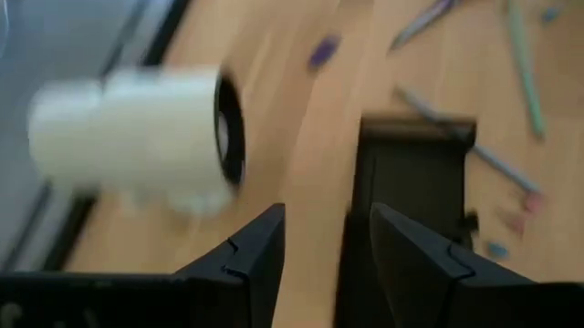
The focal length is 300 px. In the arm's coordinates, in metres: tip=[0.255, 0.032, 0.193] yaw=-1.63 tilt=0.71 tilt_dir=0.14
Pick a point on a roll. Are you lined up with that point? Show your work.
Roll: pixel (137, 137)
Spot straight below the gripper: (339, 253)
Error right in the picture: about -0.140 m
Error up in the picture: about 0.076 m
Picture right, in the arm's axes = (cos(yaw), sin(yaw)) = (cos(-1.63), sin(-1.63)) = (-0.059, -0.998)
Picture up, in the arm's axes = (-sin(yaw), cos(yaw)) = (0.998, -0.059)
Move = error right * picture right + error up * picture up = -0.140 * (-0.059, -0.998) + 0.076 * (0.998, -0.059) = (0.084, 0.135) m
New position = tip + move = (0.255, 0.032) + (0.084, 0.135) = (0.339, 0.167) m
Distance to move = sqrt(0.084^2 + 0.135^2) = 0.159 m
Lined up (within 0.02 m)? 0.159 >= 0.02, so no
